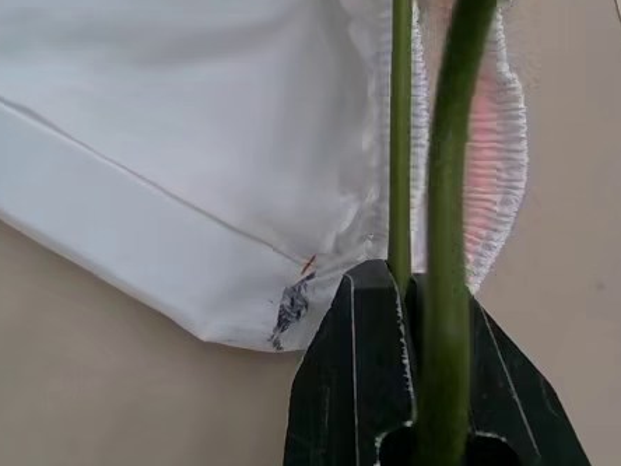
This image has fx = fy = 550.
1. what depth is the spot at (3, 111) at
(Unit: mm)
179
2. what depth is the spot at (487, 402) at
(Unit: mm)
62
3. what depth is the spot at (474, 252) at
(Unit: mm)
125
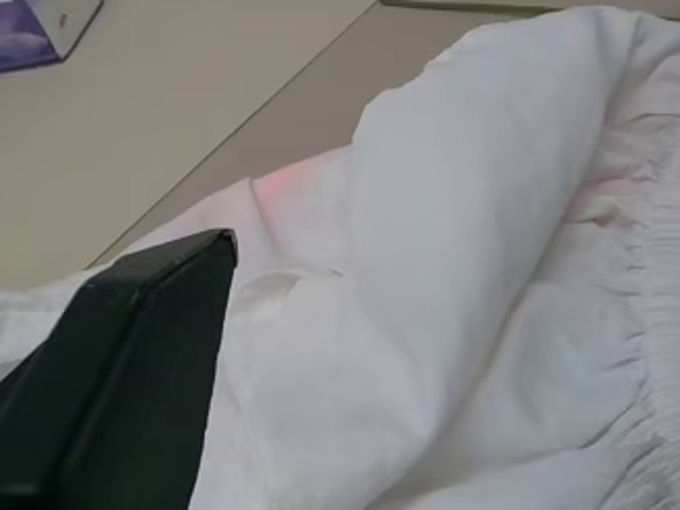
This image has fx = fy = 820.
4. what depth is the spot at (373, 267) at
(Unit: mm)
272
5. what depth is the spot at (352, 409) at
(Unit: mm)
249
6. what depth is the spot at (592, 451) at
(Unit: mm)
245
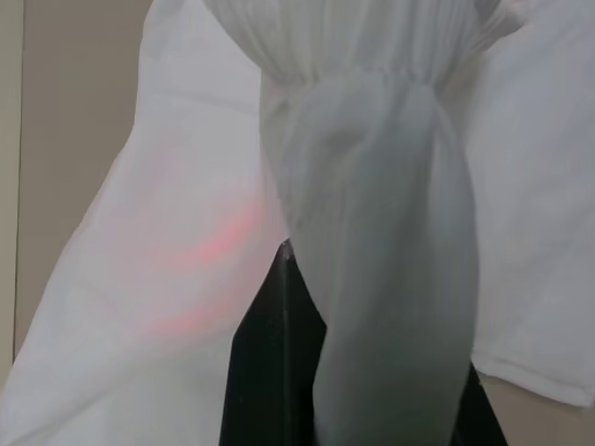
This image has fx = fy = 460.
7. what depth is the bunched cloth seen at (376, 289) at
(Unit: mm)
67
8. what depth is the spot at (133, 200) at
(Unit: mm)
227
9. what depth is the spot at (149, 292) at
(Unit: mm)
204
